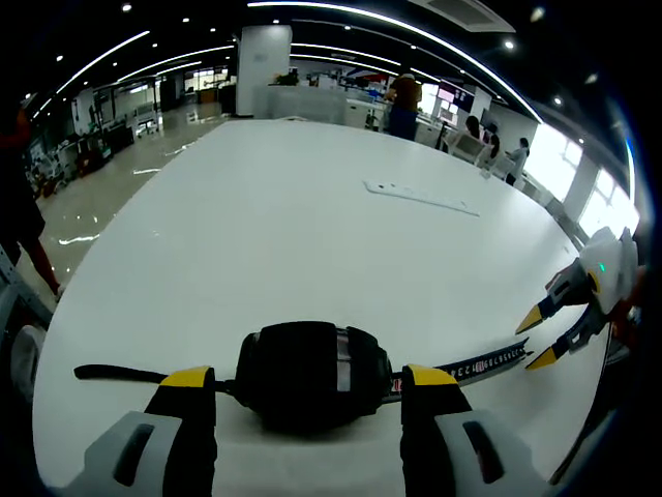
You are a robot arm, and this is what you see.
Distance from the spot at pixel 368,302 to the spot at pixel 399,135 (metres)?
3.097 metres
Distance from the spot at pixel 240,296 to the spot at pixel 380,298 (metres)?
0.137 metres
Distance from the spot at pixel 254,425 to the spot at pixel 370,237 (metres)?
0.247 metres
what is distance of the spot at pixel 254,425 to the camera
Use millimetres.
123 millimetres
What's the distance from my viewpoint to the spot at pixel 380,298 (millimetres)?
215 millimetres
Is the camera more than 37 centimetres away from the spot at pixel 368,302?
no
